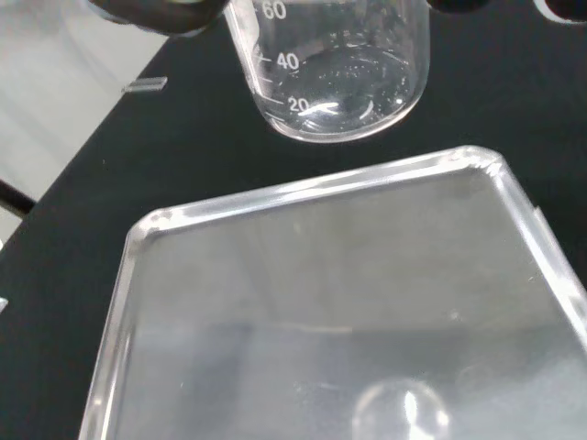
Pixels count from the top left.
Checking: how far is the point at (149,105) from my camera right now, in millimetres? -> 537 millimetres
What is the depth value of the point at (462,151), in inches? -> 15.0 inches
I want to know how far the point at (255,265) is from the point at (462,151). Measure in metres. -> 0.160 metres
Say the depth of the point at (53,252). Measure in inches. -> 15.8 inches
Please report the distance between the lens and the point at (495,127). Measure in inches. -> 15.6 inches
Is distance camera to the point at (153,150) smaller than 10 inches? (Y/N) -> N
